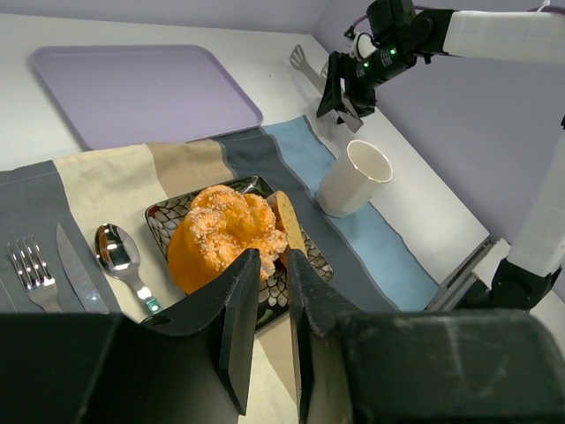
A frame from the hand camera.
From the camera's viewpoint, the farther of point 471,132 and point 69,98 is point 471,132.
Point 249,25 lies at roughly 0.81m from the camera.
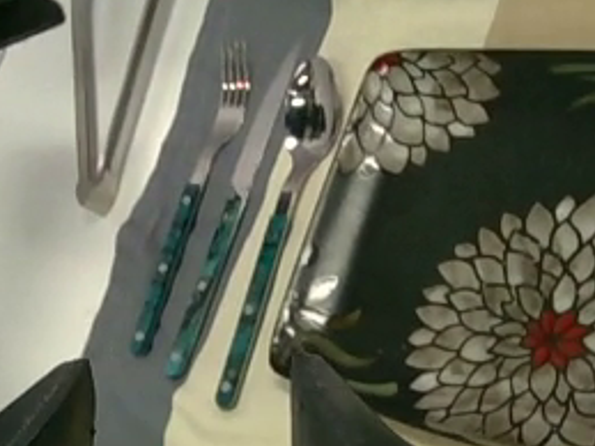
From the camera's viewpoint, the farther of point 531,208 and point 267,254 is point 267,254.
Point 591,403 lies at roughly 0.39m from the camera.
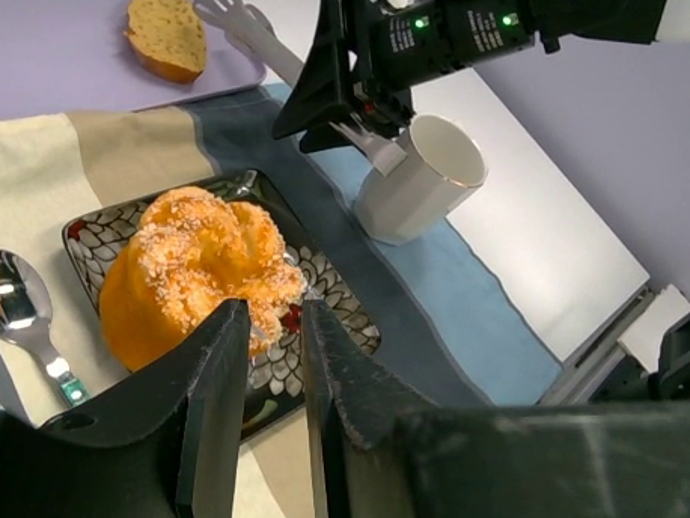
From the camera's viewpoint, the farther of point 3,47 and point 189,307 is point 3,47.
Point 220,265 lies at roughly 0.38m from the camera.
